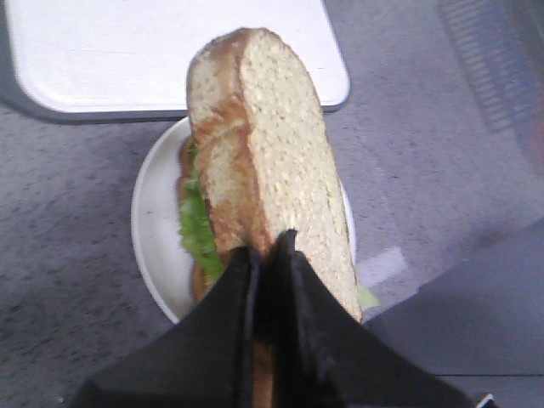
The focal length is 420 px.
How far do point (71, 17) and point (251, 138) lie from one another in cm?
23.7

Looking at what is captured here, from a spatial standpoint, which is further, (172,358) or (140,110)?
(140,110)

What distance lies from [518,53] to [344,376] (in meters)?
0.874

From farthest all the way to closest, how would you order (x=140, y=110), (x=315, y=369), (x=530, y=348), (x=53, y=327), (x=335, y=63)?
(x=530, y=348) > (x=335, y=63) > (x=140, y=110) > (x=53, y=327) > (x=315, y=369)

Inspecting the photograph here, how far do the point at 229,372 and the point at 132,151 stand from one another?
0.249 m

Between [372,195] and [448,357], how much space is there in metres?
0.975

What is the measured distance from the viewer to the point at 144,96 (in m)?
0.300

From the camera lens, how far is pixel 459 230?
0.475 metres

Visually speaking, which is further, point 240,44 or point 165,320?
point 165,320

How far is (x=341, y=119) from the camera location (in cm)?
42.6

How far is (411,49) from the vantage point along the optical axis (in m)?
0.557

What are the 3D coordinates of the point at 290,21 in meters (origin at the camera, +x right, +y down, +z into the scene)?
(0.018, -0.165, 0.422)

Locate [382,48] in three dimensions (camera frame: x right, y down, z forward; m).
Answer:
(0.135, -0.168, 0.516)

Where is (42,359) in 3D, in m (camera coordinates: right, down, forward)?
(-0.121, 0.091, 0.221)

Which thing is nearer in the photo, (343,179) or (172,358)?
(172,358)

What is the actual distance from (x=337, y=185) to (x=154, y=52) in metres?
0.210

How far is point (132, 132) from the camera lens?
0.958 ft

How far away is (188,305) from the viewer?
10.38 inches

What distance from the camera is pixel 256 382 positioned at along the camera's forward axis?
113 mm

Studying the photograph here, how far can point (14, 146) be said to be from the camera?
9.73 inches

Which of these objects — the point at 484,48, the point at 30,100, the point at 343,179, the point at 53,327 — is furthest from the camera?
the point at 484,48

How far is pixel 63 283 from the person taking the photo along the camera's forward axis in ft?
0.779

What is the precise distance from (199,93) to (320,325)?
0.266 feet
